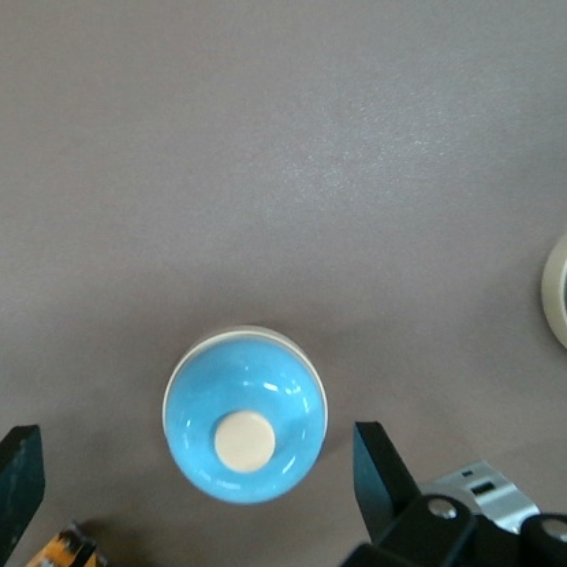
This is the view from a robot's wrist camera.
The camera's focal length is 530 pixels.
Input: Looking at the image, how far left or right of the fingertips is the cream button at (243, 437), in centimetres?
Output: right by 1.5 cm
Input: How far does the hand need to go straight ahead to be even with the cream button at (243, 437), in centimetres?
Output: approximately 1.0 cm
